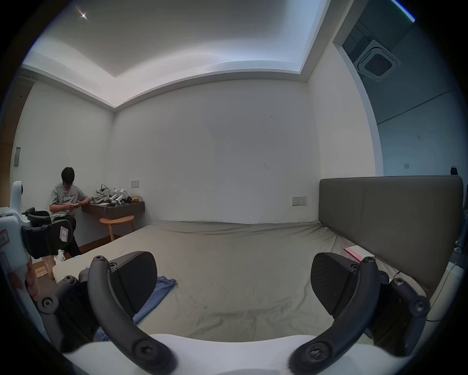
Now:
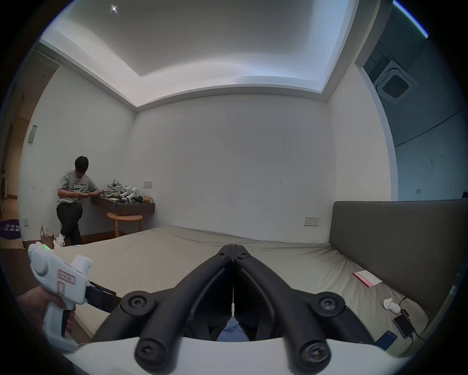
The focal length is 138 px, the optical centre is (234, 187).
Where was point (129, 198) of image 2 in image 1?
[118, 201]
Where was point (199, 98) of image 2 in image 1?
[176, 90]
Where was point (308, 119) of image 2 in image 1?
[288, 100]
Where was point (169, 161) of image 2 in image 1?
[153, 157]
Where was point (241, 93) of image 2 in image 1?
[218, 80]
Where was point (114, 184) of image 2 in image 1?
[102, 189]
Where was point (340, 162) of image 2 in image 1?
[323, 141]
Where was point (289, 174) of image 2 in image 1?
[273, 156]
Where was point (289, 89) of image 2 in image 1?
[267, 72]
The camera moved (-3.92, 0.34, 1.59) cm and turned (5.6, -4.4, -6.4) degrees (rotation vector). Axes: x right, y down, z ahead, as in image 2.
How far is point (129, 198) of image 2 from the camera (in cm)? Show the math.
In image 1: (118, 201)
Lens distortion: too large to triangulate
Depth ≈ 135.1 cm
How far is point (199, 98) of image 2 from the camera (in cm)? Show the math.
In image 1: (176, 90)
Lens distortion: too large to triangulate
Depth ≈ 174.7 cm
